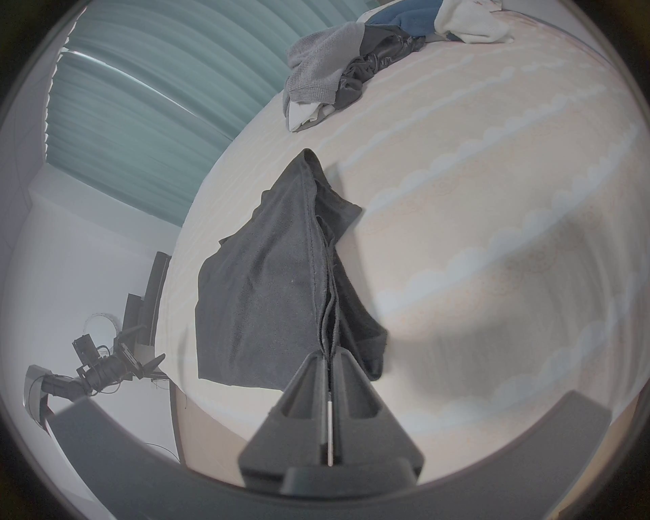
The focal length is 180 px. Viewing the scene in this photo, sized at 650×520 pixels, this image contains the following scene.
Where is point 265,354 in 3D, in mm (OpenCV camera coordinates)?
(-53, 86, 145)

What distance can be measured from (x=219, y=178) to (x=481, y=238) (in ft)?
2.974

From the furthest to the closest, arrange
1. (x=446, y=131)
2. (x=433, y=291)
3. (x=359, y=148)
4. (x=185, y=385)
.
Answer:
(x=185, y=385) → (x=359, y=148) → (x=446, y=131) → (x=433, y=291)

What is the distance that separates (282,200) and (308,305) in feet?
0.382

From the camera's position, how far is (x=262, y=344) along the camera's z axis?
5.90 inches

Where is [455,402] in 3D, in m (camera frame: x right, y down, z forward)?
(0.070, 0.076, 0.064)

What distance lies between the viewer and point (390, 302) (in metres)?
0.107

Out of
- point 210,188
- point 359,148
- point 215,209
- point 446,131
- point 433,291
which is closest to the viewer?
point 433,291

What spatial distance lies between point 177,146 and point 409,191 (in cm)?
207.3

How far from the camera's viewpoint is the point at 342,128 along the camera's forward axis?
0.681ft

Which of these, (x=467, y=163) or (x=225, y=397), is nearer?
(x=467, y=163)

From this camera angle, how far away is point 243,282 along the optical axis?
0.619ft

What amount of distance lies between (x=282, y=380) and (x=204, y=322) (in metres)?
0.201

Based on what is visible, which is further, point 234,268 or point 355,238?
point 234,268

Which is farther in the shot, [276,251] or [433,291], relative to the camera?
[276,251]

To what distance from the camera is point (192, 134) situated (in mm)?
1127

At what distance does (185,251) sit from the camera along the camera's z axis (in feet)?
2.044

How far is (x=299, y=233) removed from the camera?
6.28 inches

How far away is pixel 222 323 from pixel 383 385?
8.15 inches

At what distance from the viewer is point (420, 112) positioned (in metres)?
0.137

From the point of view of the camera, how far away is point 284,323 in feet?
0.464

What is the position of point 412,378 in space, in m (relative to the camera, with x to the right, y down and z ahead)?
(0.051, 0.068, 0.083)

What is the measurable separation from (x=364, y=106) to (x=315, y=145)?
3.64 inches
